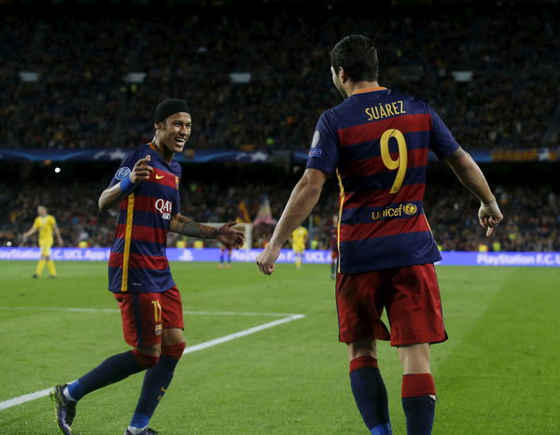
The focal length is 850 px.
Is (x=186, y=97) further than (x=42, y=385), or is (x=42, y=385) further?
(x=186, y=97)

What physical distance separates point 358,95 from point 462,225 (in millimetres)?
39431

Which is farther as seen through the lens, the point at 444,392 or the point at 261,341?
the point at 261,341

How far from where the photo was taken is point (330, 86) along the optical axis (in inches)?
1905

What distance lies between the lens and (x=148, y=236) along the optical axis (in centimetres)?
550

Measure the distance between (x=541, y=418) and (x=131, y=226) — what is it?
3.34m

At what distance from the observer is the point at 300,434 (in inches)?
225

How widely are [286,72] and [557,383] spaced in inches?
1670

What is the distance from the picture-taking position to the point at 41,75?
49.6 meters

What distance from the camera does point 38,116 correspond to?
159 feet

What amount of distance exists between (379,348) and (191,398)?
3.44m

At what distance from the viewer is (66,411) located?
5.61 meters

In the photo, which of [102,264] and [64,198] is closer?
[102,264]

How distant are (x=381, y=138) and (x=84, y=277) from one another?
21949mm

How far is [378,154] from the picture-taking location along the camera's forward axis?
167 inches

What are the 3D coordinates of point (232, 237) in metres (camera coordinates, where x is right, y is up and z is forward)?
(-0.31, -0.13, 5.61)

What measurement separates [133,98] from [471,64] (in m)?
19.5

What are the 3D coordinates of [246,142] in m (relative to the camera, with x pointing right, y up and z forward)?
(-1.82, 4.12, 46.41)

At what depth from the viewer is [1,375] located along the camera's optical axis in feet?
26.3

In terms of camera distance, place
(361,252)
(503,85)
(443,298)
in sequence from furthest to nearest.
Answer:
1. (503,85)
2. (443,298)
3. (361,252)

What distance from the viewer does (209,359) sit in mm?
9188

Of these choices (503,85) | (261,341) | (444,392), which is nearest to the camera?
(444,392)

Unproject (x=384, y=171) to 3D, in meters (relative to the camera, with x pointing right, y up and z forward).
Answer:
(0.53, 0.23, 4.27)
